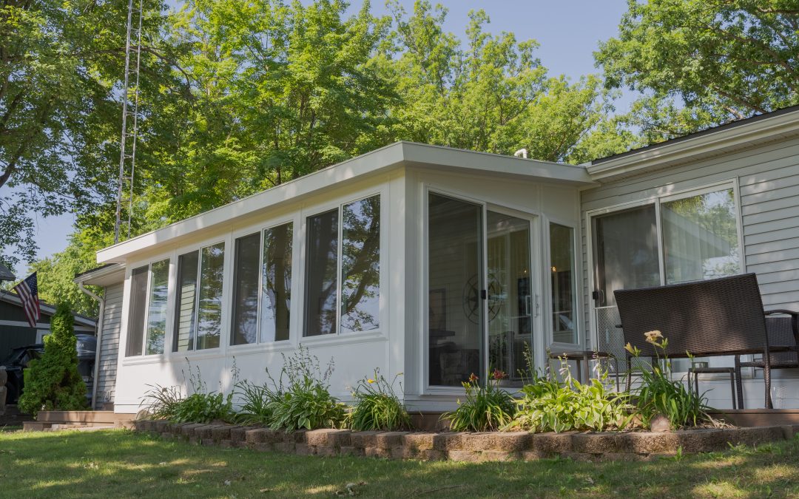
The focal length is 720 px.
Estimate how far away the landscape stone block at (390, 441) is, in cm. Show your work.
Opposite edges: (375, 441), (404, 439)
Real size: about 20.8 cm
Apparent size = sqrt((404 - 375)^2 + (441 - 439)^2) = 29 px
Distance from the camera = focal length * real size / apparent size = 720 * 20.8 / 29 = 516.4 cm
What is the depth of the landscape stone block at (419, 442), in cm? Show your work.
Opposite edges: (402, 440), (433, 441)
Real size: about 21.6 cm
Apparent size = sqrt((433 - 402)^2 + (441 - 440)^2) = 31 px
Distance from the camera = focal length * real size / apparent size = 720 * 21.6 / 31 = 501.7 cm
